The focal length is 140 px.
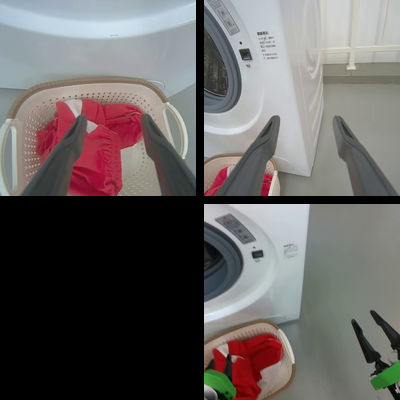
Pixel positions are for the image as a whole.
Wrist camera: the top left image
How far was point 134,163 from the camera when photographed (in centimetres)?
29.9

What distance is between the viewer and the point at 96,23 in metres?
0.175

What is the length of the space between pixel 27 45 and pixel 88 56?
84mm

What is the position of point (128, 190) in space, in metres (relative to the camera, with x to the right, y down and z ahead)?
(0.056, 0.173, 0.254)

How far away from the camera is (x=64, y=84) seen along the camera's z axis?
0.262 meters

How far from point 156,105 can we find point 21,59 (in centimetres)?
24.6

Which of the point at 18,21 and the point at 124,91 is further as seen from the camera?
the point at 124,91

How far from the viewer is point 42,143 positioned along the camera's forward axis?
0.258 meters

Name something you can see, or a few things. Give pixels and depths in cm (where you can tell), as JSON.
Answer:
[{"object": "clothes", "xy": [99, 156]}, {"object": "basket", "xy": [85, 81], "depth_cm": 26.9}]

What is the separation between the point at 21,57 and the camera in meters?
0.220

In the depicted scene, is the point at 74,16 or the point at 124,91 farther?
the point at 124,91

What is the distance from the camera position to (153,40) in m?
0.178

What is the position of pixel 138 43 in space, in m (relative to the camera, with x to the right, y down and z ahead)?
(0.055, -0.075, 0.186)

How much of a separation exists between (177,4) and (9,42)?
212 mm

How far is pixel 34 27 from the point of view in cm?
17.6

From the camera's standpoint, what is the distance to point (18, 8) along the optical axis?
15.9 centimetres

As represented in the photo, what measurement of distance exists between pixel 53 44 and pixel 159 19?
0.461 ft
